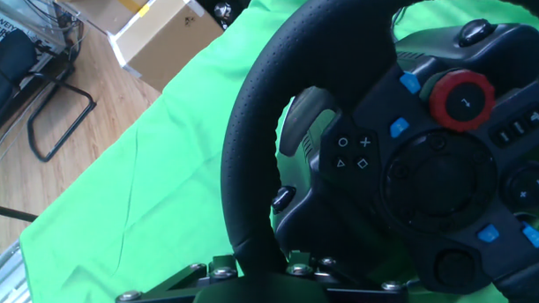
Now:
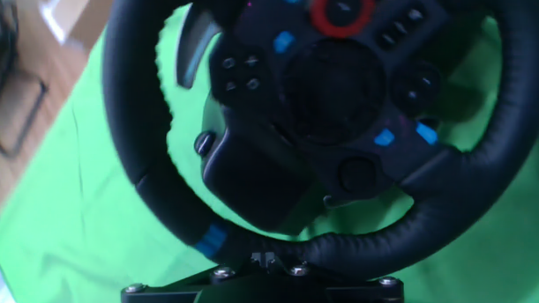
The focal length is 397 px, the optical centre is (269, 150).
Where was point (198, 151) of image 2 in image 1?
[274, 204]
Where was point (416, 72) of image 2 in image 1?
[530, 174]
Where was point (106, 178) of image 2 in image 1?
[156, 204]
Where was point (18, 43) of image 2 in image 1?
[76, 59]
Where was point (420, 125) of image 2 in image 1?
[527, 226]
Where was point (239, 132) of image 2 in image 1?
[323, 195]
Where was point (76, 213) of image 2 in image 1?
[117, 234]
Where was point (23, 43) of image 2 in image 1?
[82, 58]
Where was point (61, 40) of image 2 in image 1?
[121, 66]
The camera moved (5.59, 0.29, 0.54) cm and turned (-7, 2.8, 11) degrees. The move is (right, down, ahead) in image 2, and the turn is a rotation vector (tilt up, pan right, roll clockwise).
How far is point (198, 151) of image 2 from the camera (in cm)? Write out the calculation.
Same point in image 1: (274, 204)
Lens distortion: small
Corrected for the turn = (274, 204) rotated by (7, -2.8, -11) degrees = (260, 155)
Disparity in x = 260 - 198 = 62 px
Pixels from centre = 260 - 269 = -9 px
Depth = (focal length × move right - pixels from centre × move ahead) / disparity = (397 × 5.59 - (-9) × 0.54) / 62 = (2219.23 - (-4.86)) / 62 = 2224.09 / 62 = 35.9 cm
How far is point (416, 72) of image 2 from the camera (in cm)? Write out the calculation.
Same point in image 1: (530, 174)
Lens distortion: small
Corrected for the turn = (530, 174) rotated by (7, -2.8, -11) degrees = (500, 78)
Disparity in x = 500 - 416 = 84 px
Pixels from centre = 500 - 269 = 231 px
Depth = (focal length × move right - pixels from centre × move ahead) / disparity = (397 × 5.59 - 231 × 0.54) / 84 = (2219.23 - 124.74) / 84 = 2094.49 / 84 = 24.9 cm
